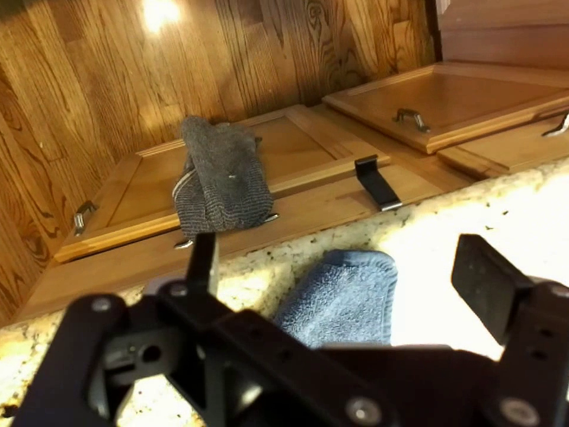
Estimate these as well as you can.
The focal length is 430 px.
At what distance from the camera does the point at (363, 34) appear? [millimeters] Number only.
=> 1242
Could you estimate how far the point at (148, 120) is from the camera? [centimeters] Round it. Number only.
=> 122
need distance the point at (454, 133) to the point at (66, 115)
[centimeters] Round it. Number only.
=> 102
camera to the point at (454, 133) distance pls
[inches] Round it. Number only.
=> 24
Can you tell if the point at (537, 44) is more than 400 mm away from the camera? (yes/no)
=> yes
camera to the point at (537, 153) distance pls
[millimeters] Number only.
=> 495
